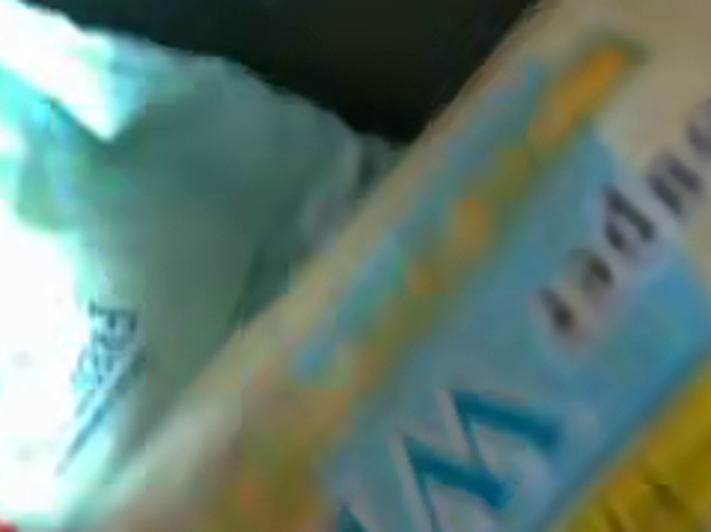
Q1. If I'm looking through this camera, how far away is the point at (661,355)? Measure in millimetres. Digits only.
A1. 58

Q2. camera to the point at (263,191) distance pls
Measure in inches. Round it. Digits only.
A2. 3

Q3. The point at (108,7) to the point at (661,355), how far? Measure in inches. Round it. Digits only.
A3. 2

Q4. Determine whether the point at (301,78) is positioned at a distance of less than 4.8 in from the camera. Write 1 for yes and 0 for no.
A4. 1

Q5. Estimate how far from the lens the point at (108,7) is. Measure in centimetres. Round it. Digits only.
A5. 9

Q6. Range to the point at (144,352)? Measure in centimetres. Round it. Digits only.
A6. 8

